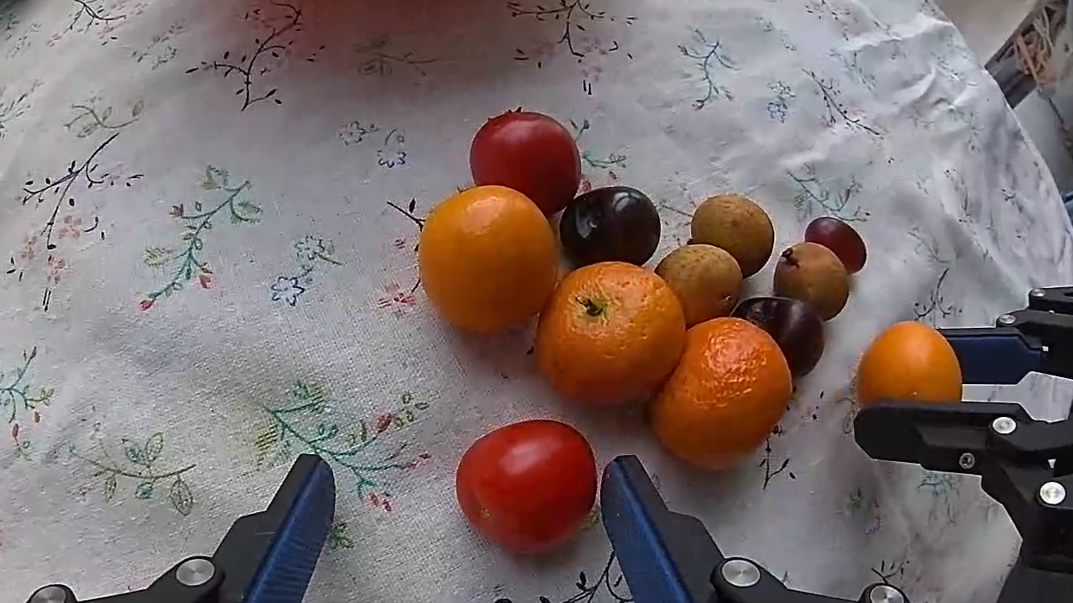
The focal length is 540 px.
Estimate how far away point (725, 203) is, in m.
0.15
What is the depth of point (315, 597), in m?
0.12
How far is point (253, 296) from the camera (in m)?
0.14
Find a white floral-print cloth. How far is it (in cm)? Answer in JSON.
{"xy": [134, 295], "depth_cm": 13.8}
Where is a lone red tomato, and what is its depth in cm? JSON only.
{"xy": [524, 484], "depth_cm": 11.3}
